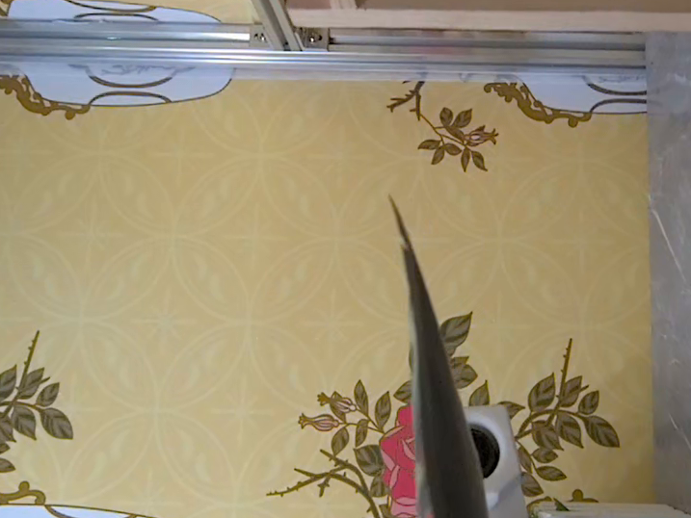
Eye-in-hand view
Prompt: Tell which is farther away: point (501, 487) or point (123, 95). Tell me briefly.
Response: Out of point (501, 487) and point (123, 95), the one further from the camera is point (123, 95).

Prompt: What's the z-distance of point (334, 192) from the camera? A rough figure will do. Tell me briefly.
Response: In this image, the depth of point (334, 192) is roughly 779 mm.

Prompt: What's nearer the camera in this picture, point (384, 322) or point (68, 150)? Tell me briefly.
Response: Depth-wise, of point (384, 322) and point (68, 150), the nearer is point (384, 322).

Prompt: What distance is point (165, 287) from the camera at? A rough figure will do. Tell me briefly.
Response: The camera sees point (165, 287) at a depth of 787 mm.

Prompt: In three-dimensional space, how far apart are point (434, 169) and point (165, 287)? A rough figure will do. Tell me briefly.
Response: From point (434, 169) to point (165, 287) it is 328 mm.

